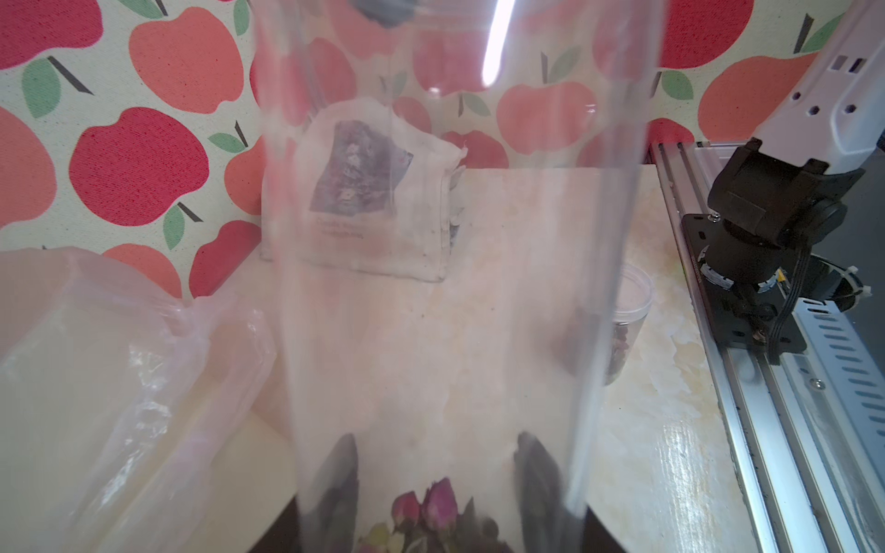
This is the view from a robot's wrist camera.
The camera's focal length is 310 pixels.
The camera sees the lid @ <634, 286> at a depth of 0.253 meters.
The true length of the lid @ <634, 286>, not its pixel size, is 0.045 meters.
